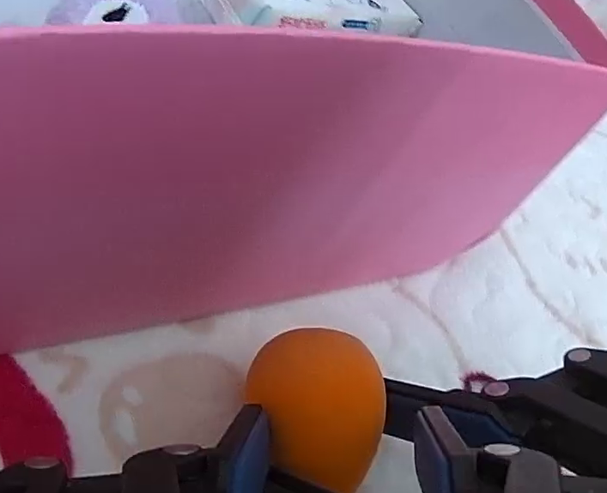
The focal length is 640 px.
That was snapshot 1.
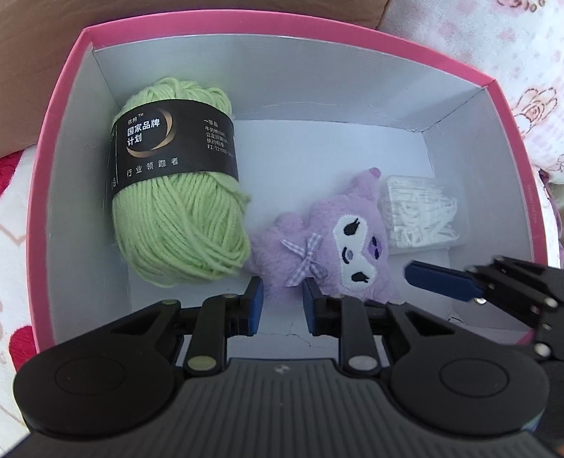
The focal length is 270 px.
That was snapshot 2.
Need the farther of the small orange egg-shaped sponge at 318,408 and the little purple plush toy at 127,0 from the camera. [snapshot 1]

the little purple plush toy

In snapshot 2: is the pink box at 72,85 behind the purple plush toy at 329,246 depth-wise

no

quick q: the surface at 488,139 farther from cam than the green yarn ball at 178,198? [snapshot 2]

yes

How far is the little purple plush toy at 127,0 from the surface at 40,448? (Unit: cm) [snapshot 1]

approximately 15.5 cm

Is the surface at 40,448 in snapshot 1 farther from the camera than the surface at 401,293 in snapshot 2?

no

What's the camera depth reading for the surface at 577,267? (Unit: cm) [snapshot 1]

approximately 28.7 cm

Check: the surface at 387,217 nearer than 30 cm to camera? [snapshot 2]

yes

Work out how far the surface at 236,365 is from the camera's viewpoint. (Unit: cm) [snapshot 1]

approximately 19.6 cm

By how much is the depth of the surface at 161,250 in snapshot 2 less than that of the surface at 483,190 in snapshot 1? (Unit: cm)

8.7 cm

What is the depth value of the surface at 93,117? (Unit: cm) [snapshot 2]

approximately 11.1 cm

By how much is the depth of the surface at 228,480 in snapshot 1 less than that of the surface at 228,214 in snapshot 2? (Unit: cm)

2.8 cm

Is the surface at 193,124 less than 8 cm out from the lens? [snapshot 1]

no

